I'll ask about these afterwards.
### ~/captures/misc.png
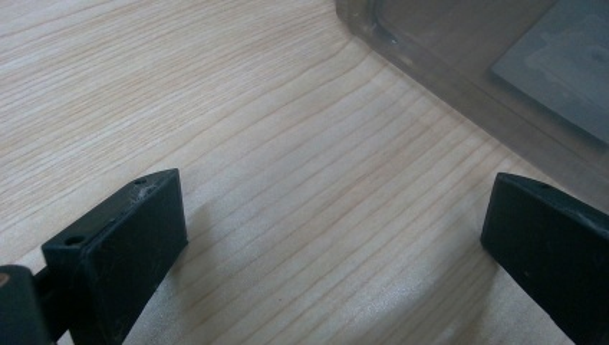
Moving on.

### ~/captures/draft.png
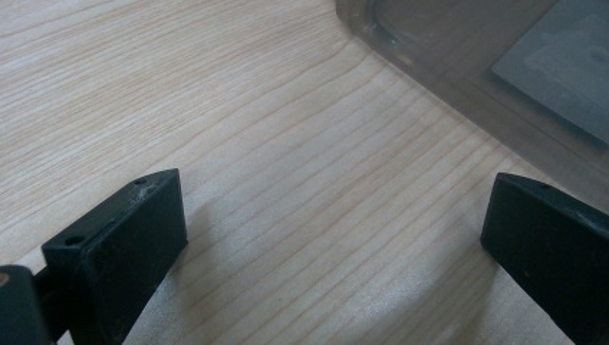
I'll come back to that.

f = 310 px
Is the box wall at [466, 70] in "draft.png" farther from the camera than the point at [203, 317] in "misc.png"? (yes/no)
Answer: Yes.
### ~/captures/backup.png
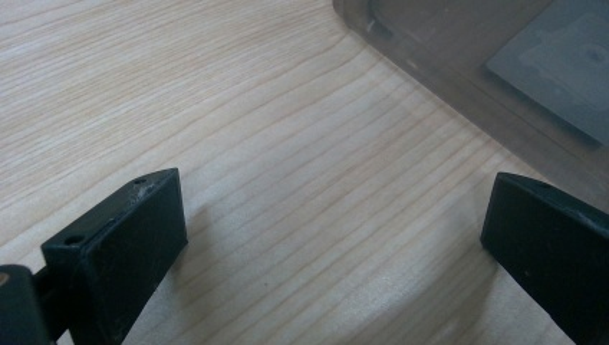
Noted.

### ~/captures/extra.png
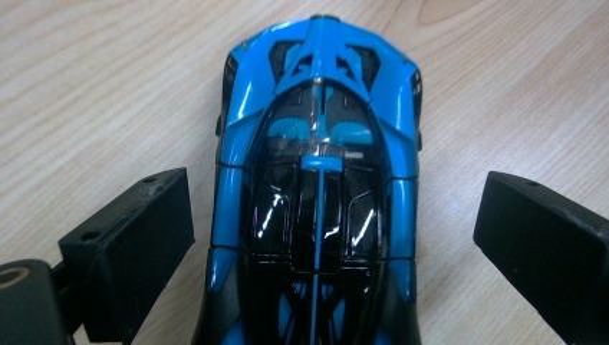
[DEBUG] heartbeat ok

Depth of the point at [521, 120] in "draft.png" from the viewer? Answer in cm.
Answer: 11.6 cm.
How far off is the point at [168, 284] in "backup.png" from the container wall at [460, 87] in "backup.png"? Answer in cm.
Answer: 12.5 cm.
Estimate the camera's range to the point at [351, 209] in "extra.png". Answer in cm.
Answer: 7.3 cm.
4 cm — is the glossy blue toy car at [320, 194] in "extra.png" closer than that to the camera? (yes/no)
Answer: No.
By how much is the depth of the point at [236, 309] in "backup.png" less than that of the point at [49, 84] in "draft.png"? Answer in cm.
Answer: 3.4 cm.
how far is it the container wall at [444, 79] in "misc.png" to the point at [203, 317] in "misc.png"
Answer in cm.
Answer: 12.0 cm.
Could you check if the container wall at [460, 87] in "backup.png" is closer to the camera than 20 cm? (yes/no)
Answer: Yes.
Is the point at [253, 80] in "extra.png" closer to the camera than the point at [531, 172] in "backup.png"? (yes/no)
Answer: Yes.
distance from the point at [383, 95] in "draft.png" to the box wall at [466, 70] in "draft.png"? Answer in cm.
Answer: 3.8 cm.
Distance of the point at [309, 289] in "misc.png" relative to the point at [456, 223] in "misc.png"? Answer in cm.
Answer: 5.1 cm.
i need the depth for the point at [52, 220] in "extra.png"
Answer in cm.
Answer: 11.6 cm.
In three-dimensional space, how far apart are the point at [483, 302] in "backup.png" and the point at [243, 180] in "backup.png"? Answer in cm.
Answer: 8.1 cm.
